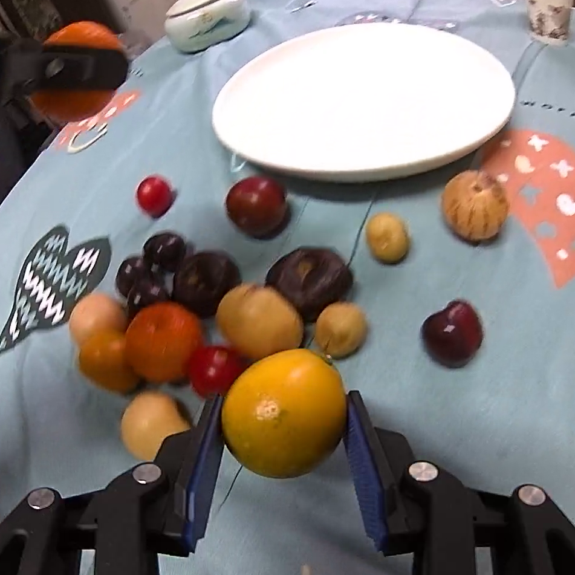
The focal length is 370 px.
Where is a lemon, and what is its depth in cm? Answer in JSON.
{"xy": [283, 414], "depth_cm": 9.4}
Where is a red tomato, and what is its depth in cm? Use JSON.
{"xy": [216, 367], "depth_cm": 18.2}
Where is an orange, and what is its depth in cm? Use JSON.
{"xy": [165, 332], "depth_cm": 19.1}
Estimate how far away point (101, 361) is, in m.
0.199
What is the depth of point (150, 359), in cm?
18.8
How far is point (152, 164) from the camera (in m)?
0.328
